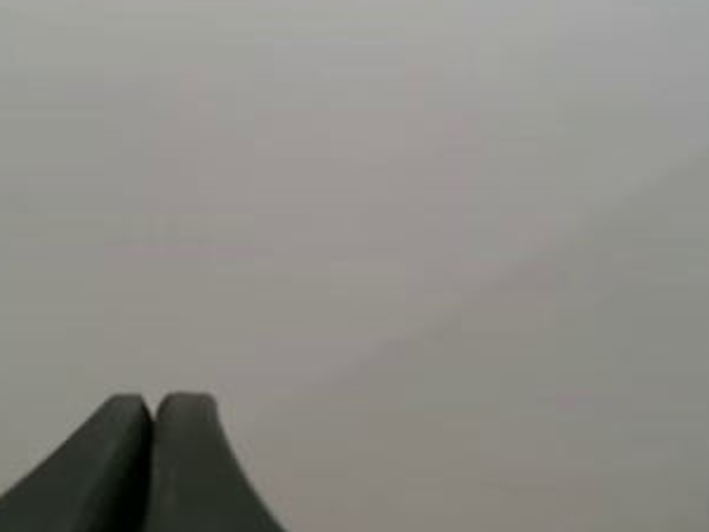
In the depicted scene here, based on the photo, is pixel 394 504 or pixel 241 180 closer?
pixel 241 180

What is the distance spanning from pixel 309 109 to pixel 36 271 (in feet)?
0.606

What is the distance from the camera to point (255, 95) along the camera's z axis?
18.81 inches

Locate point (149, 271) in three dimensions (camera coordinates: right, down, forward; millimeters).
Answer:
(-118, 3, 519)

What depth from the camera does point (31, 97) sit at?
47.0 centimetres

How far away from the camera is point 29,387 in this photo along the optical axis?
54.8cm

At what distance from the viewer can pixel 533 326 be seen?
1.796 feet

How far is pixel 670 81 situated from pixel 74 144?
319 mm

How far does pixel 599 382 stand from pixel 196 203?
0.261 m

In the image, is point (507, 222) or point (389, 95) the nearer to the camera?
point (389, 95)

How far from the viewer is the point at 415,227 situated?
0.516 m

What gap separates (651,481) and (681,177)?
0.200 m

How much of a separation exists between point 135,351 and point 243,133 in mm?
152

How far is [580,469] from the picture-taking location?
59.3cm

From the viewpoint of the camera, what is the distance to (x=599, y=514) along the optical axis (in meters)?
0.608

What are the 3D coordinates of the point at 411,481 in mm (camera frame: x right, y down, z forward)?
(34, 133, 590)

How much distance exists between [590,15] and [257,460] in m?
0.326

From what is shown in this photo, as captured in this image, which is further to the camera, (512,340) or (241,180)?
(512,340)

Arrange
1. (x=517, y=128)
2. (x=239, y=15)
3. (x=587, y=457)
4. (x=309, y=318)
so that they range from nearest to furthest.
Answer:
1. (x=239, y=15)
2. (x=517, y=128)
3. (x=309, y=318)
4. (x=587, y=457)

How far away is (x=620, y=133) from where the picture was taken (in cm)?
50.0

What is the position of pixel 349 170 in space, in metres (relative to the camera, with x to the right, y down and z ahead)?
(-0.003, -0.053, 0.500)

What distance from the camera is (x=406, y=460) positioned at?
583 mm

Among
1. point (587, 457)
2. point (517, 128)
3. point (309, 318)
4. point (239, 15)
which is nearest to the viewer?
point (239, 15)
